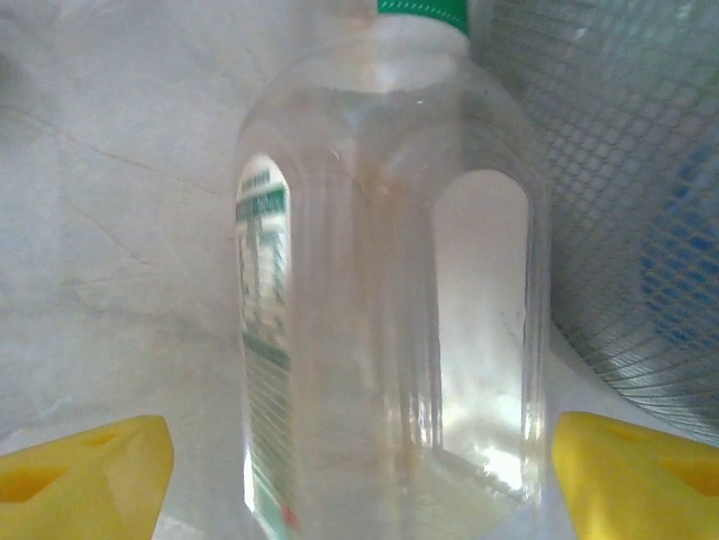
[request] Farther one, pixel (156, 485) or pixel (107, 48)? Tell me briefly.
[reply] Looks like pixel (107, 48).
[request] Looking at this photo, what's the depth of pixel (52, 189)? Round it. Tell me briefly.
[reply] Roughly 12 cm.
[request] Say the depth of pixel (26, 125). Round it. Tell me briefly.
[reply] It's 11 cm away.
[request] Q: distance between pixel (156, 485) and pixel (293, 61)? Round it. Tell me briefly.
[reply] 11 cm
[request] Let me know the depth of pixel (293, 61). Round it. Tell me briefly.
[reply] The depth is 13 cm.
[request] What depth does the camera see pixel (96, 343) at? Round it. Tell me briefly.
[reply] Estimated at 12 cm.
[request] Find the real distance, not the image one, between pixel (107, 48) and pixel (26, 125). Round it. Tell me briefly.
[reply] 3 cm
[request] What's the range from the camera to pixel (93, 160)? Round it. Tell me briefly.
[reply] Depth: 12 cm.
